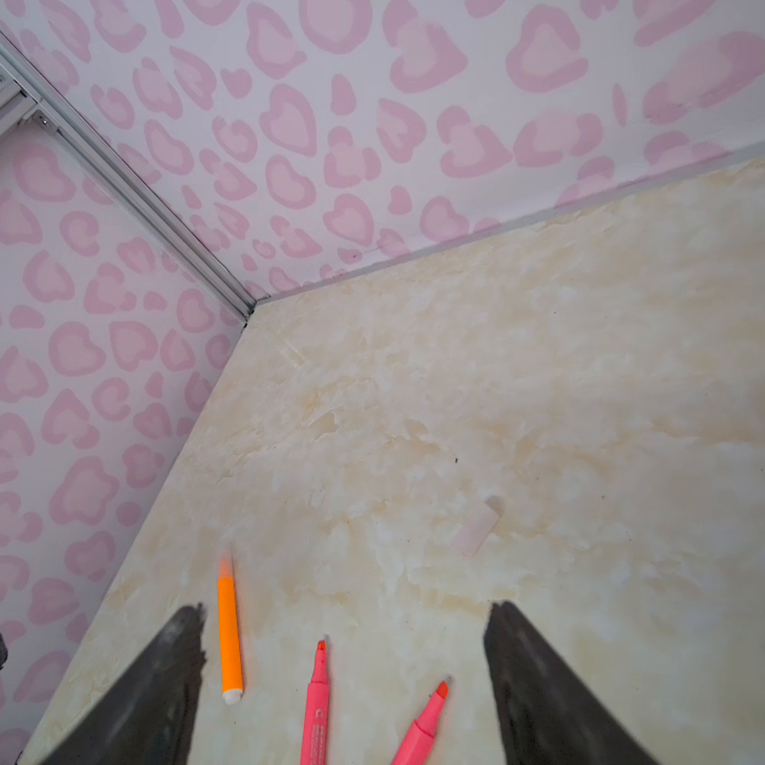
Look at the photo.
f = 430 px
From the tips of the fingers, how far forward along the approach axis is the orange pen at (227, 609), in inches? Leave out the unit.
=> 7.7
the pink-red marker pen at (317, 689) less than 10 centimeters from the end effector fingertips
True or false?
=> false
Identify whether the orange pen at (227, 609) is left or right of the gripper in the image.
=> left
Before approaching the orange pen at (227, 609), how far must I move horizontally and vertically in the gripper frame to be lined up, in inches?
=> left: 3.9, down: 10.0
